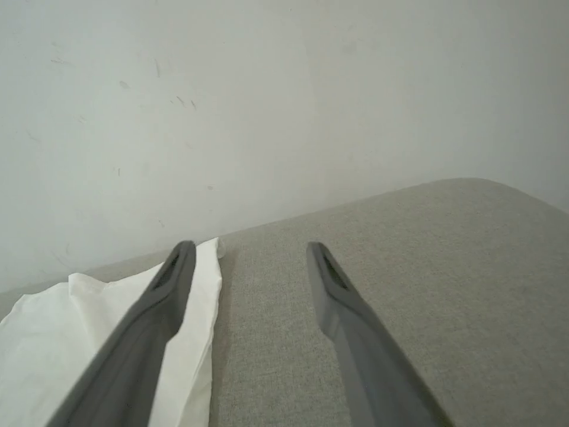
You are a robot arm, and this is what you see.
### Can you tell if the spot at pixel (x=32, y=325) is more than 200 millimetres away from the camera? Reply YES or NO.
YES

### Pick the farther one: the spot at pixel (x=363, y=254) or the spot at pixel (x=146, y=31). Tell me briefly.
The spot at pixel (x=146, y=31) is further.

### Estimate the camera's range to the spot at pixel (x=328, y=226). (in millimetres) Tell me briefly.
Its depth is about 403 millimetres.

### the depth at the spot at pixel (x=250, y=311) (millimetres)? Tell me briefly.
Maybe 285 millimetres.

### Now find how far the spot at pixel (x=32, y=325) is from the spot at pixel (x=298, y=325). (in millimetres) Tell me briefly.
~338 millimetres

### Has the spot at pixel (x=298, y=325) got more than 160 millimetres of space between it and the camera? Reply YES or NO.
YES

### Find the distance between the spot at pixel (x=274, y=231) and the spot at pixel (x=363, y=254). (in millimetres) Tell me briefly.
Roughly 142 millimetres.

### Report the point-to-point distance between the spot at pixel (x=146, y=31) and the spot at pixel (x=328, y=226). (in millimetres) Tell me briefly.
Around 392 millimetres.

